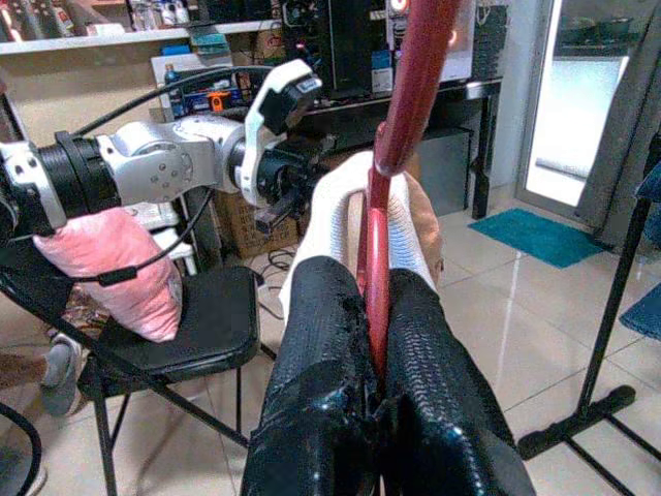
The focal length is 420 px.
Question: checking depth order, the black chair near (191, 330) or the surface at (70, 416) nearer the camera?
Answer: Of the black chair near (191, 330) and the surface at (70, 416), the shallower in depth is the black chair near (191, 330).

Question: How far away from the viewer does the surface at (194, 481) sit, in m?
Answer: The distance from the camera to the surface at (194, 481) is 1.003 metres.

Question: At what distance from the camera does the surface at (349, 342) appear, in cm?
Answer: In this image, the depth of the surface at (349, 342) is roughly 6.5 centimetres.

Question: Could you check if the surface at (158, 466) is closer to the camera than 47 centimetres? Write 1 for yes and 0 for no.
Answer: 0

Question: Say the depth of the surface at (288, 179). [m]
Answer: Looking through the camera, the surface at (288, 179) is about 0.369 metres away.

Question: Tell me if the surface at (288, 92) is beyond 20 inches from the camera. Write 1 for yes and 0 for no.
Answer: 0

